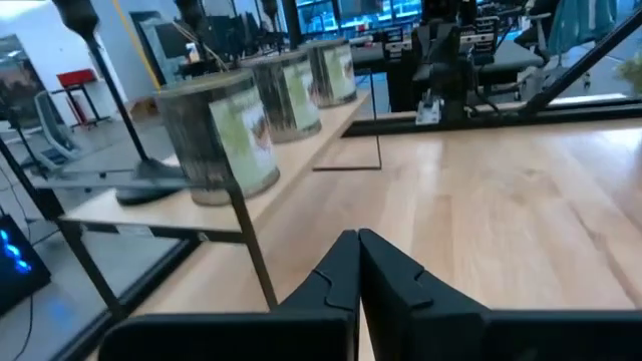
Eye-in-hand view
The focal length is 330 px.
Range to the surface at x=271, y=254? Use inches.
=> 16.9 inches
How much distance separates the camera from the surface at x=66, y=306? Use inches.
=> 67.9 inches
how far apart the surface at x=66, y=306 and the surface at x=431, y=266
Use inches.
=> 83.0 inches
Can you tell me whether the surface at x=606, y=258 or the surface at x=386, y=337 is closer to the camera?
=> The surface at x=386, y=337
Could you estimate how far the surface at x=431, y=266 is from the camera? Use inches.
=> 14.0 inches
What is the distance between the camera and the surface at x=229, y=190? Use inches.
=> 7.7 inches
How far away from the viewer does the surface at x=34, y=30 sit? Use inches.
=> 141.7 inches
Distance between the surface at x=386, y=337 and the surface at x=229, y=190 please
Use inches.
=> 5.7 inches
